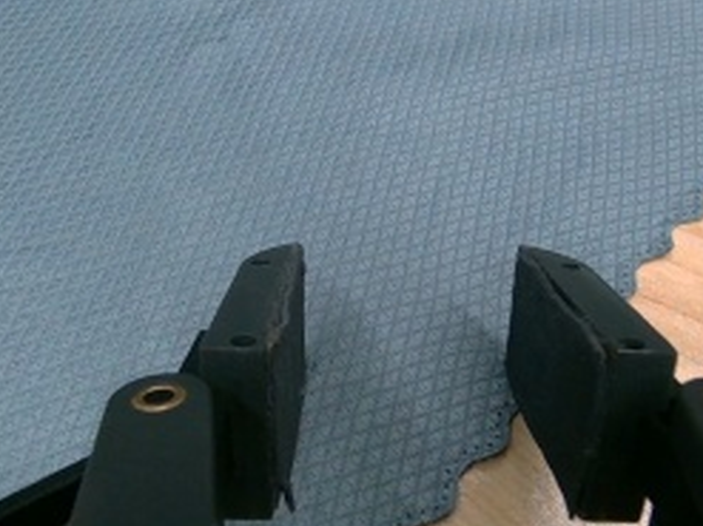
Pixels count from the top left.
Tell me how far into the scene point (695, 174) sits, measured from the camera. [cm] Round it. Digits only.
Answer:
13
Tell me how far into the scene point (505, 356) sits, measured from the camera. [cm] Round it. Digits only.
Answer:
11
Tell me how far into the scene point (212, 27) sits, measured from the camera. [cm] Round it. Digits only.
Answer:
16
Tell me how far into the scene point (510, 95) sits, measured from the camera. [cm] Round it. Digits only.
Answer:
15
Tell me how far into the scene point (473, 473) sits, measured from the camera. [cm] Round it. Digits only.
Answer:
10
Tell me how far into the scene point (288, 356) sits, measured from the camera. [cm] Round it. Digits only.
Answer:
8
